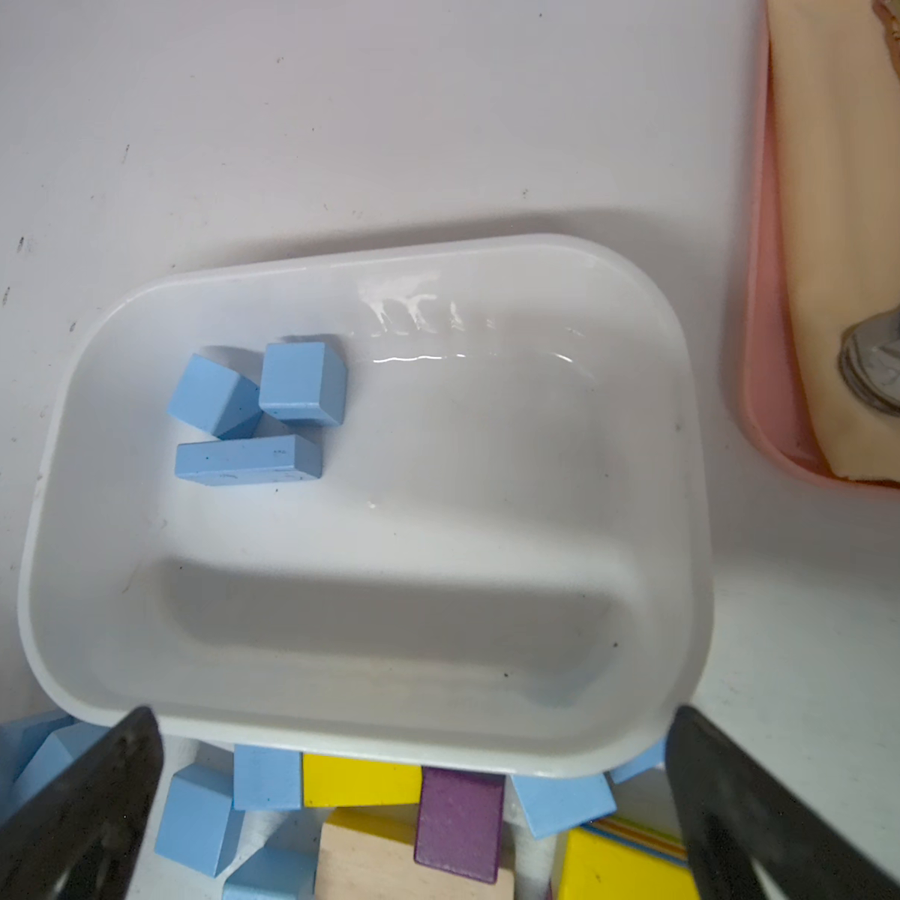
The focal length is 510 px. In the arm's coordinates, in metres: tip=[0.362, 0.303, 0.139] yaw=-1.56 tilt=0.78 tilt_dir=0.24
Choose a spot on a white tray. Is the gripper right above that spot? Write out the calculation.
White tray: pixel (454, 607)
Going straight down, the gripper lands at: (479, 666)
Offset right in the image ≈ -0.011 m
Offset up in the image ≈ 0.022 m
Image right, in the arm's axes = (cos(yaw), sin(yaw)) = (cos(-1.56), sin(-1.56)) = (0.011, -1.000)
Image up, in the arm's axes = (-sin(yaw), cos(yaw)) = (1.000, 0.011)
Move = offset right · image right + offset up · image up = -0.011 · (0.011, -1.000) + 0.022 · (1.000, 0.011) = (0.022, 0.011) m
Target = tip + move = (0.362, 0.303) + (0.022, 0.011) = (0.384, 0.314) m
Distance to move = √(0.022² + 0.011²) = 0.025 m
Lined up (within 0.02 m)? 0.025 ≥ 0.02, so no
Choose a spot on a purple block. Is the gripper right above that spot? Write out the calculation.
Purple block: pixel (460, 808)
Going straight down, the gripper lands at: (479, 666)
Offset right in the image ≈ -0.005 m
Offset up in the image ≈ -0.041 m
Image right, in the arm's axes = (cos(yaw), sin(yaw)) = (cos(-1.56), sin(-1.56)) = (0.011, -1.000)
Image up, in the arm's axes = (-sin(yaw), cos(yaw)) = (1.000, 0.011)
Move = offset right · image right + offset up · image up = -0.005 · (0.011, -1.000) + (-0.041) · (1.000, 0.011) = (-0.041, 0.005) m
Target = tip + move = (0.362, 0.303) + (-0.041, 0.005) = (0.321, 0.308) m
Distance to move = √((-0.041)² + 0.005²) = 0.041 m
Lined up (within 0.02 m)? 0.041 ≥ 0.02, so no
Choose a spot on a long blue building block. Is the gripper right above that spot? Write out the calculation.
Long blue building block: pixel (260, 460)
Going straight down, the gripper lands at: (479, 666)
Offset right in the image ≈ -0.091 m
Offset up in the image ≈ 0.079 m
Image right, in the arm's axes = (cos(yaw), sin(yaw)) = (cos(-1.56), sin(-1.56)) = (0.011, -1.000)
Image up, in the arm's axes = (-sin(yaw), cos(yaw)) = (1.000, 0.011)
Move = offset right · image right + offset up · image up = -0.091 · (0.011, -1.000) + 0.079 · (1.000, 0.011) = (0.078, 0.092) m
Target = tip + move = (0.362, 0.303) + (0.078, 0.092) = (0.440, 0.395) m
Distance to move = √(0.078² + 0.092²) = 0.121 m
Lined up (within 0.02 m)? 0.121 ≥ 0.02, so no
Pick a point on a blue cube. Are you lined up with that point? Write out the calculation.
Blue cube: pixel (200, 826)
Going straight down, the gripper lands at: (479, 666)
Offset right in the image ≈ -0.117 m
Offset up in the image ≈ -0.061 m
Image right, in the arm's axes = (cos(yaw), sin(yaw)) = (cos(-1.56), sin(-1.56)) = (0.011, -1.000)
Image up, in the arm's axes = (-sin(yaw), cos(yaw)) = (1.000, 0.011)
Move = offset right · image right + offset up · image up = -0.117 · (0.011, -1.000) + (-0.061) · (1.000, 0.011) = (-0.062, 0.116) m
Target = tip + move = (0.362, 0.303) + (-0.062, 0.116) = (0.300, 0.419) m
Distance to move = √((-0.062)² + 0.116²) = 0.132 m
Lined up (within 0.02 m)? 0.132 ≥ 0.02, so no
